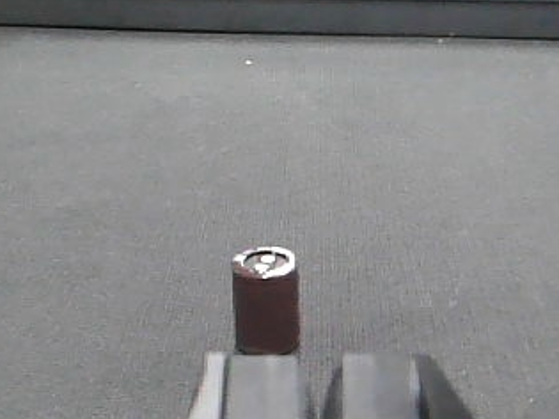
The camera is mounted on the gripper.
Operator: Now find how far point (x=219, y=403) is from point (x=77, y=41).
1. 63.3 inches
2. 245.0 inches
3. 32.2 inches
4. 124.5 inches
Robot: 3.
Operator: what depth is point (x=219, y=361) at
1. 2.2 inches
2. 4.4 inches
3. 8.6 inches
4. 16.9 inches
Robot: 2.
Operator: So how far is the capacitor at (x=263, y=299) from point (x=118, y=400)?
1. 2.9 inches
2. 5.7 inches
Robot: 1.
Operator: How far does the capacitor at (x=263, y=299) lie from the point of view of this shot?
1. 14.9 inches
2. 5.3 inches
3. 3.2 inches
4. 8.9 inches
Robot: 1.
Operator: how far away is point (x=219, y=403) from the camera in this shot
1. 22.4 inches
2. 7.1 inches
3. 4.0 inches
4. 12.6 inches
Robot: 3.
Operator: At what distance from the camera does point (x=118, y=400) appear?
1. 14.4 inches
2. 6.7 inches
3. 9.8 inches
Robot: 1.
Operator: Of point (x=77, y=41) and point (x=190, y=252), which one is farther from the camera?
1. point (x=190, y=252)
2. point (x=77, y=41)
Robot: 2.
